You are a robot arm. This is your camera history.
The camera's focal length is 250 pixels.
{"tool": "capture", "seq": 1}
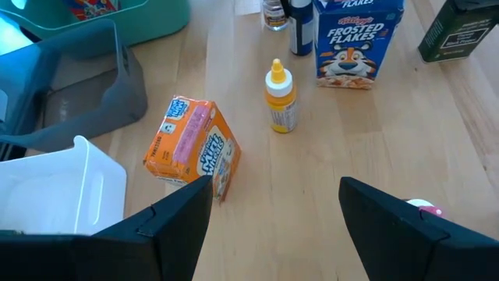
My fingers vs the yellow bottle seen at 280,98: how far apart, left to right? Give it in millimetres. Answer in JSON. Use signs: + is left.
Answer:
{"left_mm": -19}
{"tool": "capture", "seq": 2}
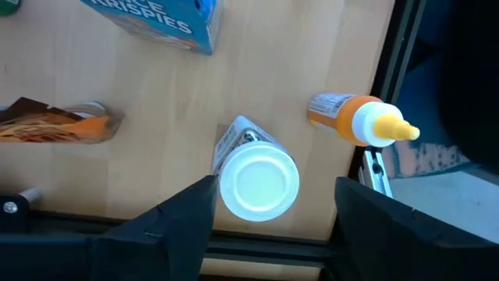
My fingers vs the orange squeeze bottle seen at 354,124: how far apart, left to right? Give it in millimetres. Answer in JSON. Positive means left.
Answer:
{"left_mm": -56}
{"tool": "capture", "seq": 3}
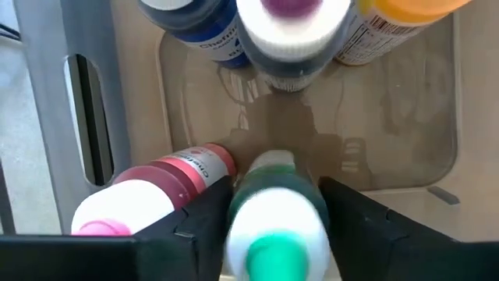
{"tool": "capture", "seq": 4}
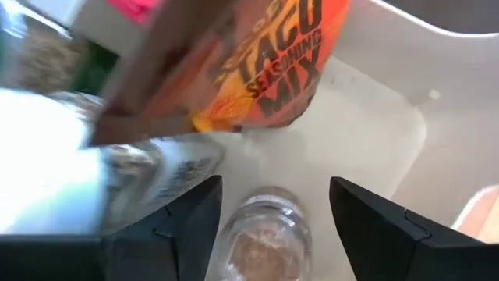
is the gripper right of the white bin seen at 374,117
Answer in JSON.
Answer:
{"result": false}
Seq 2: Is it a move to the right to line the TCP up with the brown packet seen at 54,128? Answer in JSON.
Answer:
{"result": false}
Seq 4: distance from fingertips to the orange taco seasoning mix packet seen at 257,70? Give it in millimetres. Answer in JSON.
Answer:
{"result_mm": 52}
